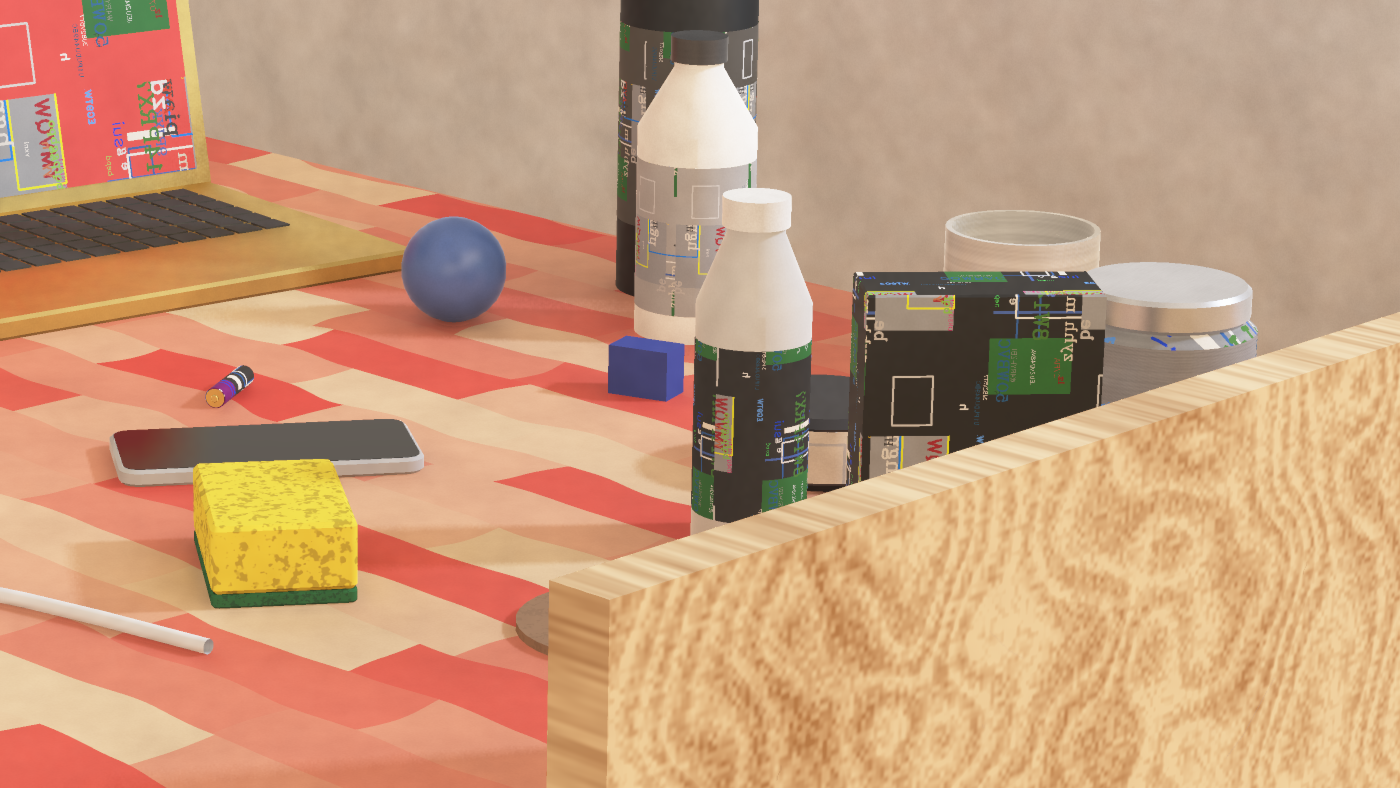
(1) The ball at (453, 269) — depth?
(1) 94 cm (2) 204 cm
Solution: (2) 204 cm
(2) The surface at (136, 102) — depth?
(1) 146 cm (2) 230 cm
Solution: (2) 230 cm
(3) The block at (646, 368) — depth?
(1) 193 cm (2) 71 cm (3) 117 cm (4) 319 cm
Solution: (1) 193 cm
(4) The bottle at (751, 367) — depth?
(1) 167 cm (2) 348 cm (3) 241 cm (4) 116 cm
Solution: (1) 167 cm
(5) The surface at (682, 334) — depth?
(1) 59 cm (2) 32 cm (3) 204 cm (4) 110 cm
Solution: (3) 204 cm
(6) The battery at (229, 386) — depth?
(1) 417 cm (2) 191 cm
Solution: (2) 191 cm
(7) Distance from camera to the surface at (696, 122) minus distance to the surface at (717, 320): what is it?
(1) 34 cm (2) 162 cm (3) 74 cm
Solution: (1) 34 cm
